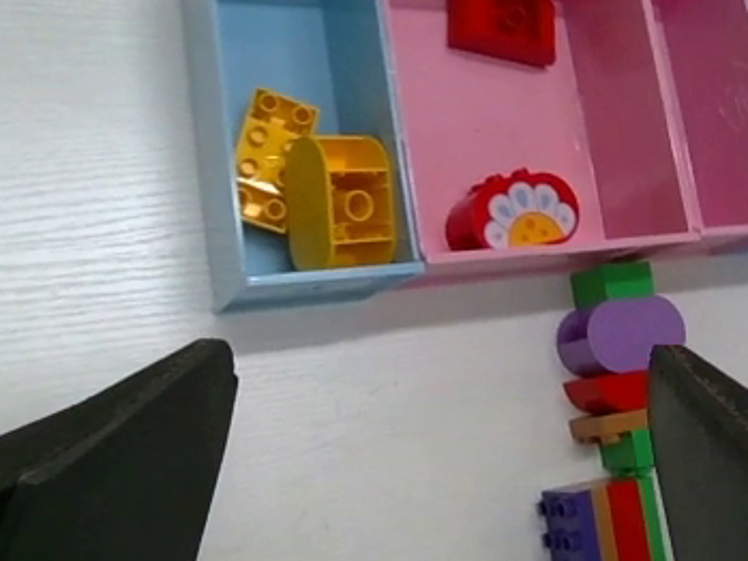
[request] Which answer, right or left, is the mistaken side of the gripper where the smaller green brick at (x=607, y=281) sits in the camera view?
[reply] left
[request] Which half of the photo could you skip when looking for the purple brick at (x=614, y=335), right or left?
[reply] left
